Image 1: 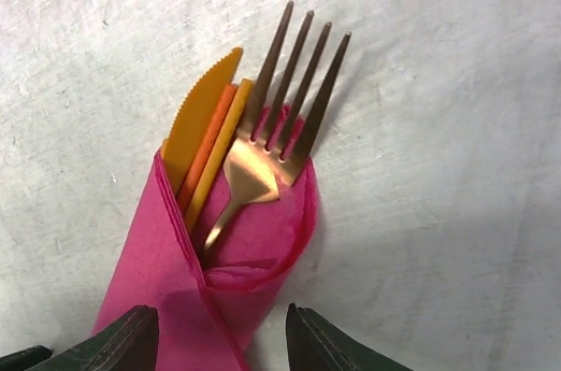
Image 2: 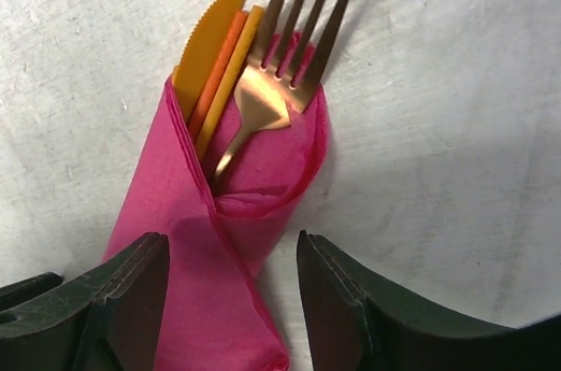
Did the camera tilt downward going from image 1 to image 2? Yes
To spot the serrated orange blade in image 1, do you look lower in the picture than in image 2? Yes
